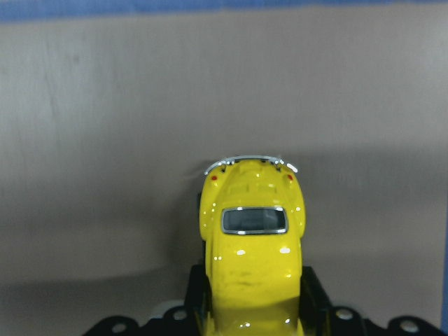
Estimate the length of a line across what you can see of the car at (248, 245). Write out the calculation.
Physical span ~ 4.0 cm
Opposite edges: (205, 245), (300, 245)
Span in the image = 300 - 205 = 95 px
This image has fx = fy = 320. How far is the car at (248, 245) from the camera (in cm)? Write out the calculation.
Distance from the camera = focal length * physical span / span in the image = 320 * 4.0 / 95 = 13.5 cm
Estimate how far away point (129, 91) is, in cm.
15.1
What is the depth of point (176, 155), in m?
0.155
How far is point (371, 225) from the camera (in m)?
0.161
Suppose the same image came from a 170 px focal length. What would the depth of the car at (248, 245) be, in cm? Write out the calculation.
Distance from the camera = focal length * physical span / span in the image = 170 * 4.0 / 95 = 7.2 cm
